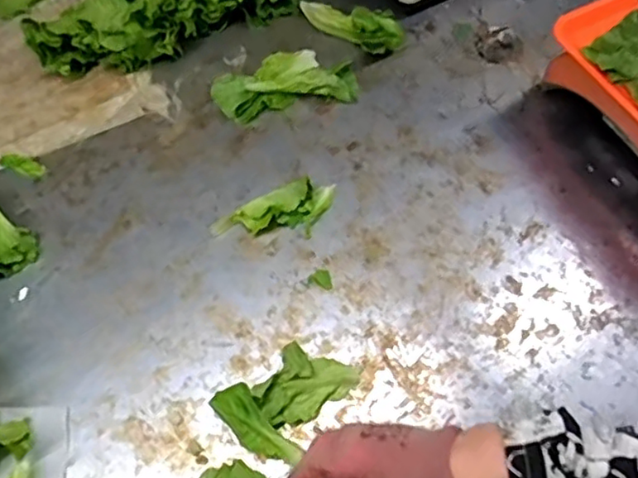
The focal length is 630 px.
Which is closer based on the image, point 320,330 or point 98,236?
point 320,330

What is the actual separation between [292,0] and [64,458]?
56.4 centimetres

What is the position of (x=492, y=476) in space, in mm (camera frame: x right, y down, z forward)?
(109, 148, 395)

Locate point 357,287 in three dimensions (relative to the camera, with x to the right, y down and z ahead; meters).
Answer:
(0.038, 0.047, 0.617)

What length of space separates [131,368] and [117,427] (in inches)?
2.00

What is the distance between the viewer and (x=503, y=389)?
559 millimetres

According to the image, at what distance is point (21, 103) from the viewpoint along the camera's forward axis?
767mm

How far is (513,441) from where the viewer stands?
0.406 m

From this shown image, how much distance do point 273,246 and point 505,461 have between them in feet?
1.070

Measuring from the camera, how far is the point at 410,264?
623 millimetres

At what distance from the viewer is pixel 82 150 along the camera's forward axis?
72.6 cm

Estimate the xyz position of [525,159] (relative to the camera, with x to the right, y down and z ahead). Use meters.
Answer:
(0.228, -0.088, 0.673)

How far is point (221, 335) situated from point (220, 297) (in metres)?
0.039

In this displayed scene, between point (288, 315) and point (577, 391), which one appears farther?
point (288, 315)

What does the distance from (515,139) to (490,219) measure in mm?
108

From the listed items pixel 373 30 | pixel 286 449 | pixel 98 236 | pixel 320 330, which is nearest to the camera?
pixel 286 449

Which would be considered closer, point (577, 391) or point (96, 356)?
point (577, 391)

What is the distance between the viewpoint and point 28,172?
0.712m

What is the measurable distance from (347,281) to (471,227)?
140 millimetres

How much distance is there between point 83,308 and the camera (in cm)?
63.3

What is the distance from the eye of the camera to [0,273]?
0.649 meters

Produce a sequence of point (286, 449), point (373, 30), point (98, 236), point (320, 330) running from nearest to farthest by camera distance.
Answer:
1. point (286, 449)
2. point (320, 330)
3. point (98, 236)
4. point (373, 30)

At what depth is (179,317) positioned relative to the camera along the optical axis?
0.618 metres
